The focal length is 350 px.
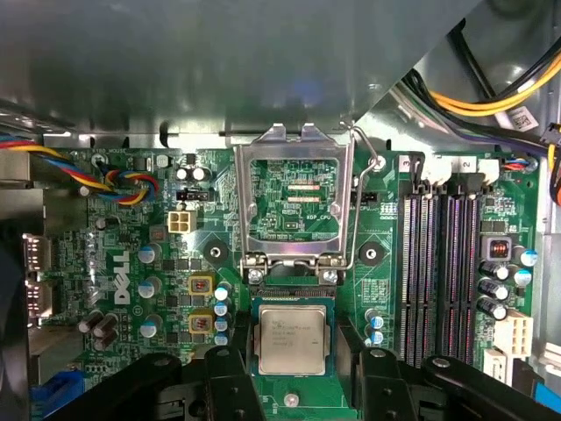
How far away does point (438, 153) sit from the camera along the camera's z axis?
0.554 feet

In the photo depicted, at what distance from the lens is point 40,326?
0.166 meters

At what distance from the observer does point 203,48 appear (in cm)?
7.2

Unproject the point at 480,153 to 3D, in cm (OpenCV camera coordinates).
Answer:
(9.6, -3.0, 16.4)

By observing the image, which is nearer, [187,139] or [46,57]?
[46,57]

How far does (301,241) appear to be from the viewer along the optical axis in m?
0.167

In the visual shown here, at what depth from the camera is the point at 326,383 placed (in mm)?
171

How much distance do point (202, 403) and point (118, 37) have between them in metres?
0.094

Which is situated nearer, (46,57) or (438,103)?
(46,57)

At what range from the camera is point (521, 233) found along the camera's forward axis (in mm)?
167

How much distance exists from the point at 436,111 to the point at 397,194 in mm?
40

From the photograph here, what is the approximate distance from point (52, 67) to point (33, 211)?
75 mm

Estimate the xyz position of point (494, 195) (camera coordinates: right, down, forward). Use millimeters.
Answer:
(104, -11, 166)

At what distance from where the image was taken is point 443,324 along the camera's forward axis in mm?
164

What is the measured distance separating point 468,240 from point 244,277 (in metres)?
0.107

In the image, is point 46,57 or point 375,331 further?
point 375,331

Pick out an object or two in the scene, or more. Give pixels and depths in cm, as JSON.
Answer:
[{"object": "cpu", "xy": [292, 338], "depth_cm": 15.7}, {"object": "open socket", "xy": [294, 292], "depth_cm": 16.0}]

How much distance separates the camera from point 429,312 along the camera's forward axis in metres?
0.166
